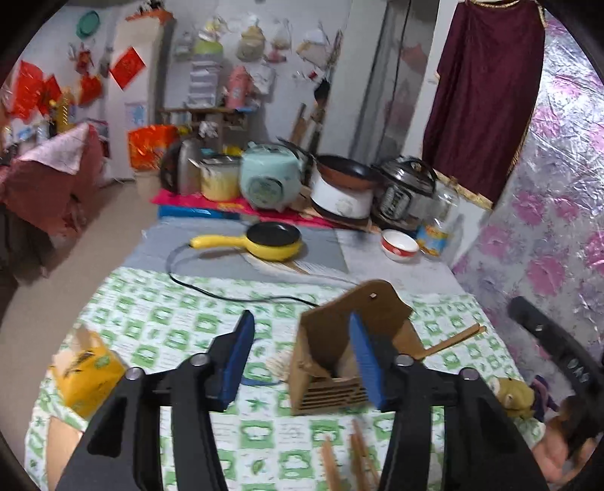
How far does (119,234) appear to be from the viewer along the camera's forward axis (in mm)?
1188

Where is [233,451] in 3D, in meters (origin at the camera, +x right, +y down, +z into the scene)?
(-0.086, 0.241, 0.203)

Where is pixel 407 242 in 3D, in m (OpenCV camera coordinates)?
(0.329, -0.047, 0.679)

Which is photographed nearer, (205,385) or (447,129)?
(205,385)

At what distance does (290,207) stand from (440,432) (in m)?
0.793

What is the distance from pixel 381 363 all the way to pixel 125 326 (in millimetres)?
428

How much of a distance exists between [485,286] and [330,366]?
0.616m

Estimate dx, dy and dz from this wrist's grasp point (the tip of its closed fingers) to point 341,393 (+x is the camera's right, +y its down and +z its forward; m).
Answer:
(0.045, 0.125, 0.107)

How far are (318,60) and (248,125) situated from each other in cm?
92.6

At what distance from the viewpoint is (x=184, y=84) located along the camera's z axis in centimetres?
154.2

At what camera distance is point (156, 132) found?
1.279m

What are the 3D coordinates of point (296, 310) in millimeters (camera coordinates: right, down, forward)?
(-13, 102, 438)

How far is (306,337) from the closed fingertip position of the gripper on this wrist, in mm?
104

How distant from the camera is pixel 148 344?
30.1 cm

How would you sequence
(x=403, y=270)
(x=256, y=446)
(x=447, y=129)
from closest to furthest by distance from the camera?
(x=256, y=446), (x=403, y=270), (x=447, y=129)

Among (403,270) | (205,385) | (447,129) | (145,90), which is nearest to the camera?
(205,385)

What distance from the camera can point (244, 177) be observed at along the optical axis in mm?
723

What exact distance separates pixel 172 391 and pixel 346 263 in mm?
592

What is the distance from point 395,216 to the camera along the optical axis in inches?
31.56

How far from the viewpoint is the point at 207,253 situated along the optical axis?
1.798 feet

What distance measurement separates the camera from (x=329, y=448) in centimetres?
22.7

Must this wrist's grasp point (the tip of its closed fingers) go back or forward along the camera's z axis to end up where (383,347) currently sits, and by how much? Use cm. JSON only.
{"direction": "back", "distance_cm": 4.5}

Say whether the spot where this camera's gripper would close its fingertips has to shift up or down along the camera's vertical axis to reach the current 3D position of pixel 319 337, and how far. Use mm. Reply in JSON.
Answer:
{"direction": "down", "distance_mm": 56}

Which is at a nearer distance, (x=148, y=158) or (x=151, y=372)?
(x=151, y=372)

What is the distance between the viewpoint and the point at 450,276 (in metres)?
0.652

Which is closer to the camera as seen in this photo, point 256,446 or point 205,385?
point 205,385

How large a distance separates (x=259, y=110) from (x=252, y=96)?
20.2 centimetres
